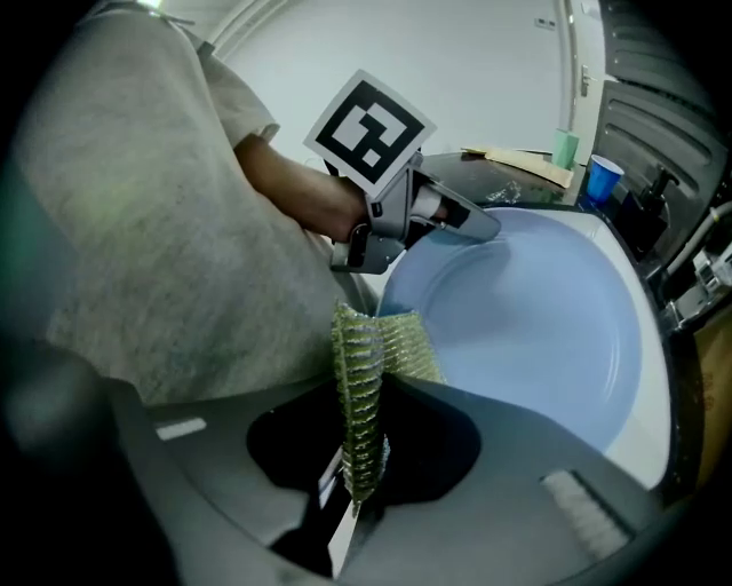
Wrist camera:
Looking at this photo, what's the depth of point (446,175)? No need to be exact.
329 mm from the camera.
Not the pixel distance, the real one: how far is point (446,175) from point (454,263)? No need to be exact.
Best guess: 274 mm.
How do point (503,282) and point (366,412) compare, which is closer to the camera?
Looks like point (366,412).
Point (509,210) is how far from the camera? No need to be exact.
About 143 mm from the camera.
